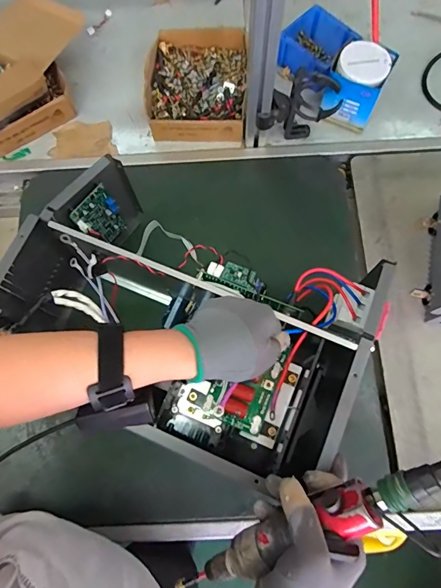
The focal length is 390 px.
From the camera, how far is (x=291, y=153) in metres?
0.757

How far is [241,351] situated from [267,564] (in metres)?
0.181

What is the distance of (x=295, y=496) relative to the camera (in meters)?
0.332

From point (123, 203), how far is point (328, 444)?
467 mm

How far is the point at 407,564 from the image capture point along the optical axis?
1.309 m

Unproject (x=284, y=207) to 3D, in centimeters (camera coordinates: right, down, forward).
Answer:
(11.8, -15.8, 72.2)

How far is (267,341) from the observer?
368 millimetres

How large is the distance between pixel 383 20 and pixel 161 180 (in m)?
0.591

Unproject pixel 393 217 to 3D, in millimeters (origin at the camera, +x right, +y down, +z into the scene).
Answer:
(316, -139, 719)

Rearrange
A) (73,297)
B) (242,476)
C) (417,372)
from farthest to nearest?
(417,372)
(73,297)
(242,476)

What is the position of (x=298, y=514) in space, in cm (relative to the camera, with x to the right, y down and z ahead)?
(6.3, 17.7, 31.7)

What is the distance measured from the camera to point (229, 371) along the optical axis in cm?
35.6

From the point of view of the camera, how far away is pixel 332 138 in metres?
0.758

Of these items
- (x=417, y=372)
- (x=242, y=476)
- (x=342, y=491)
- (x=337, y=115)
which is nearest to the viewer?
(x=342, y=491)

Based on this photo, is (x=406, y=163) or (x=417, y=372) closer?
(x=417, y=372)

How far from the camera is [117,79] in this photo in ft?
2.720

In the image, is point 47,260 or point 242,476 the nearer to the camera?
point 242,476

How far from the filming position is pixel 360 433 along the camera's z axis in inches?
24.52

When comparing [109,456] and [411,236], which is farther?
[411,236]

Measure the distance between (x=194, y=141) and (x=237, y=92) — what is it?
0.406 ft

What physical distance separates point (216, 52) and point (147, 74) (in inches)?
5.99

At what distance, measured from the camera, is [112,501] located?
23.18 inches

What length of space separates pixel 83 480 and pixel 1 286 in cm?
31.7
